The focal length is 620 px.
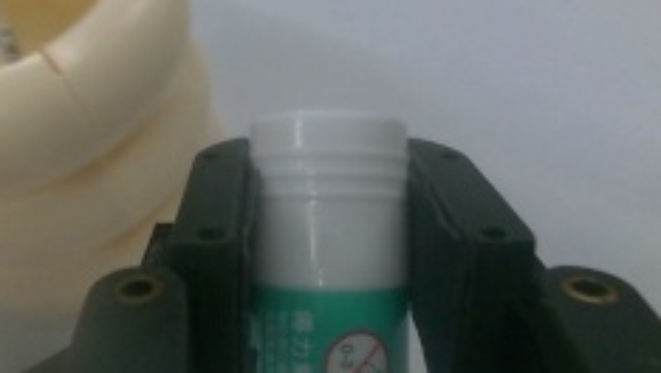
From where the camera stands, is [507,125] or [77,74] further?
[507,125]

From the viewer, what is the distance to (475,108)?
0.242m

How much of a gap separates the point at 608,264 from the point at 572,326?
0.153m

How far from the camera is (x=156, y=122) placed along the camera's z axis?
157mm

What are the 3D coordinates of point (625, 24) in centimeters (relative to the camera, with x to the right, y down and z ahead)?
(12.3, -6.9, 26.7)

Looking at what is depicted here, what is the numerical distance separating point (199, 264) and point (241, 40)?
0.691 feet

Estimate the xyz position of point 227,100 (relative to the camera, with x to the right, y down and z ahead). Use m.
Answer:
(-0.043, -0.035, 0.248)

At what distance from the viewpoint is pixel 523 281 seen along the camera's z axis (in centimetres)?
7.5

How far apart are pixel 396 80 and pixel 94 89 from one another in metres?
0.146

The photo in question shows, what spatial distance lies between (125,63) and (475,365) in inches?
3.88

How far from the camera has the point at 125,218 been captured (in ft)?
0.537

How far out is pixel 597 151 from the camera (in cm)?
23.0

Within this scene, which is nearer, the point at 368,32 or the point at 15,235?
the point at 15,235

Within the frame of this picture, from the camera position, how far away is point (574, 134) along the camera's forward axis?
23.4 centimetres

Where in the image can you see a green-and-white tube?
(329, 309)

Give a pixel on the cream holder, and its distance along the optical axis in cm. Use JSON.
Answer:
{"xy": [4, 165], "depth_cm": 12.9}

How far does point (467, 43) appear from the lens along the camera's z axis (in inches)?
10.35

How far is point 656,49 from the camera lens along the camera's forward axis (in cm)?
25.8
